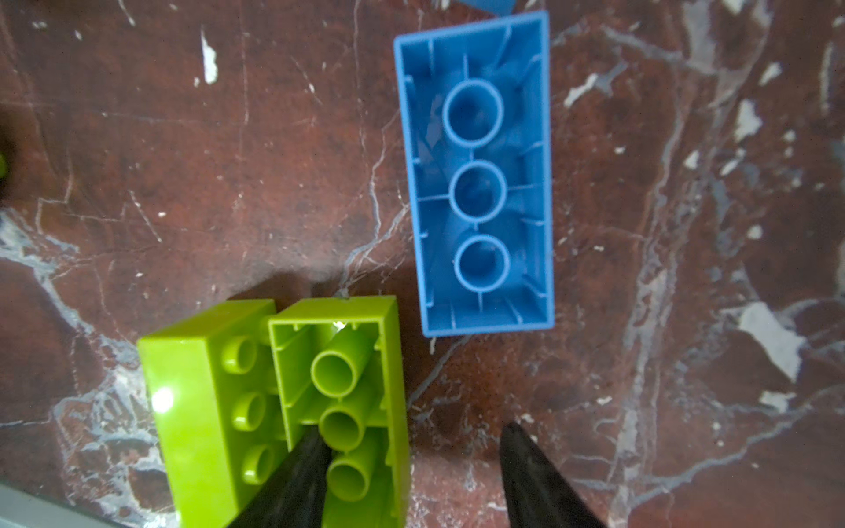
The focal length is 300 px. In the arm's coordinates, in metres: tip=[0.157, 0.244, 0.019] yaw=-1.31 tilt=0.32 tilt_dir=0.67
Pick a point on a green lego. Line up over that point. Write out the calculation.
Green lego: at (341, 386)
Going straight down, the gripper lands at: (407, 436)
Error right in the image: about -0.017 m
Error up in the image: about 0.020 m
Image right, in the arm's axes = (cos(yaw), sin(yaw)) = (cos(-1.31), sin(-1.31)) = (0.258, -0.966)
Image up, in the arm's axes = (-sin(yaw), cos(yaw)) = (0.966, 0.258)
Move = error right * image right + error up * image up = -0.017 * (0.258, -0.966) + 0.020 * (0.966, 0.258) = (0.015, 0.022) m
Goal = tip + move = (0.157, 0.244) + (0.015, 0.022) = (0.172, 0.266) m
Distance to move = sqrt(0.015^2 + 0.022^2) = 0.027 m
Lined up before moving (within 0.02 m)? 0.027 >= 0.02, so no
